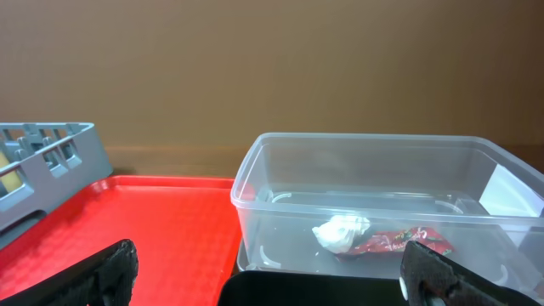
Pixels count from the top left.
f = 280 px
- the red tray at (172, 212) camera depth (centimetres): 42.4
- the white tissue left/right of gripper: right
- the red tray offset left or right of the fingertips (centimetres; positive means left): 15.1
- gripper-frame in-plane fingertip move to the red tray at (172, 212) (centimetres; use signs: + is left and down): [15.1, 19.0]
